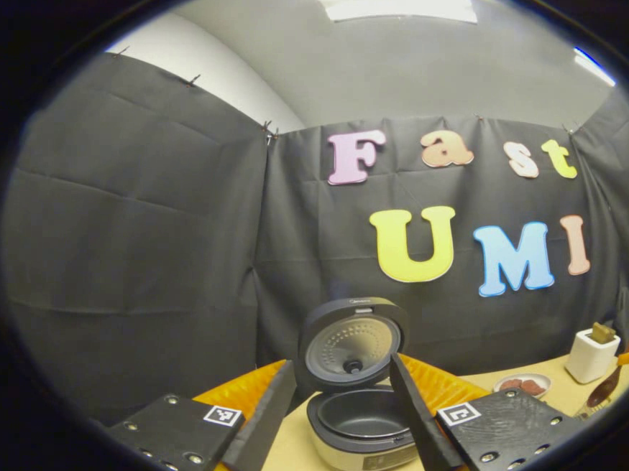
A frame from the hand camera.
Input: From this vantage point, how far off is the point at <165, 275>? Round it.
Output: 26 inches
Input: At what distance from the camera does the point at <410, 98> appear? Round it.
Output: 81 inches
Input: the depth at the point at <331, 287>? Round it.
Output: 36 inches
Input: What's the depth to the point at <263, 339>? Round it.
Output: 37 inches
